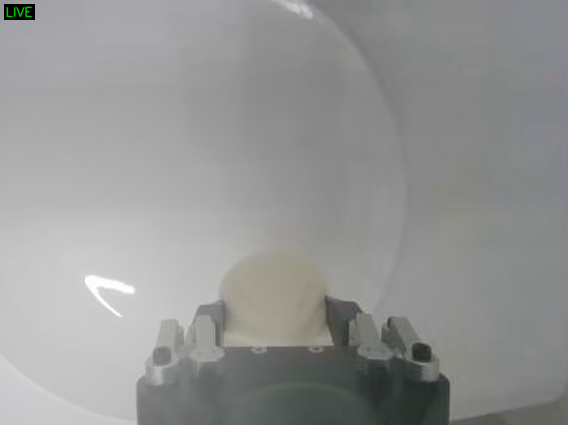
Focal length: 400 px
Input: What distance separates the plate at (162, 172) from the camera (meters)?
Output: 0.273 m
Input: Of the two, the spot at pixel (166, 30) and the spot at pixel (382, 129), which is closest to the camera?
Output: the spot at pixel (166, 30)
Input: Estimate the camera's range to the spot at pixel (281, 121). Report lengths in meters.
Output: 0.287 m
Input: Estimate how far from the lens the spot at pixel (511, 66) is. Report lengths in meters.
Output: 0.334 m
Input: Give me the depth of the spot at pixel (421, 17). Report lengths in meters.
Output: 0.311 m
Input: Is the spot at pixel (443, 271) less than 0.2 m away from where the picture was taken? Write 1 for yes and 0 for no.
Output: 0
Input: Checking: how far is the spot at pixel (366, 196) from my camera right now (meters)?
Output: 0.307 m
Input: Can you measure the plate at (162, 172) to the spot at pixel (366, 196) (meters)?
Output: 0.153 m
